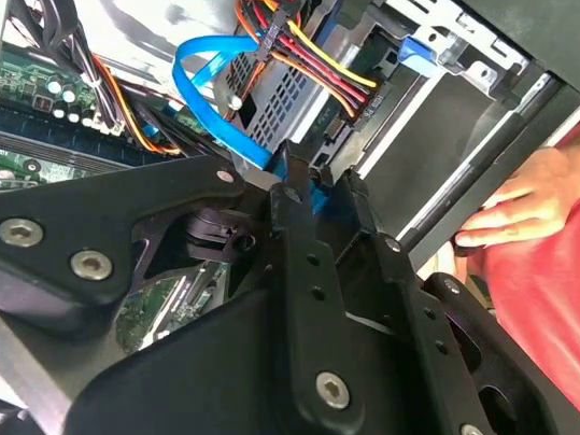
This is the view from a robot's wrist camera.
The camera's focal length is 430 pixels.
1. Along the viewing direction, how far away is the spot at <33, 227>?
7 centimeters.
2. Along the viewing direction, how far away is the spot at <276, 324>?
8 centimeters.
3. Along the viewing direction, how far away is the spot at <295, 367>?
7 centimeters.
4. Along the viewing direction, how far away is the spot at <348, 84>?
17 centimeters.
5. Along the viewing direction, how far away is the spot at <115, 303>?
7 centimeters.
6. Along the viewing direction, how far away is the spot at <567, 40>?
17 centimeters.
